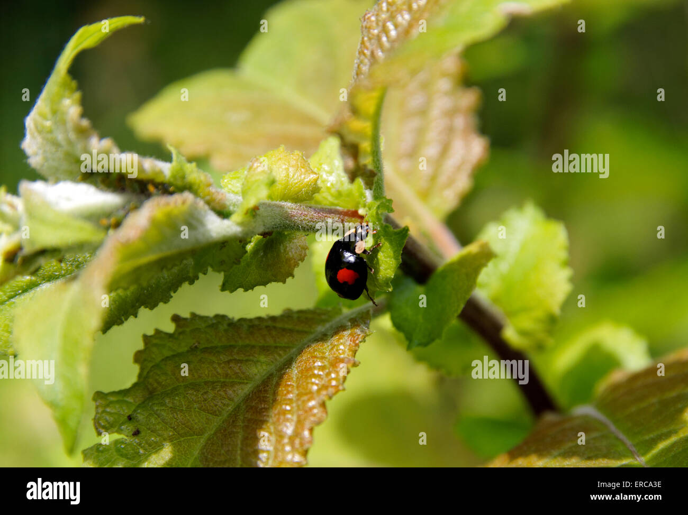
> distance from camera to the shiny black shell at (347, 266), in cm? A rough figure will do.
8 centimeters.
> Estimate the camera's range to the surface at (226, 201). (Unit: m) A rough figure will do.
0.07 meters.
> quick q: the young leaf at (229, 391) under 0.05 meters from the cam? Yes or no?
No.
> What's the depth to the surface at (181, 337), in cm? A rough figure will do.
8 centimeters.
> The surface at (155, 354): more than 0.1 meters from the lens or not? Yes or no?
No.
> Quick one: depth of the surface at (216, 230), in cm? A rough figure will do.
7 centimeters.
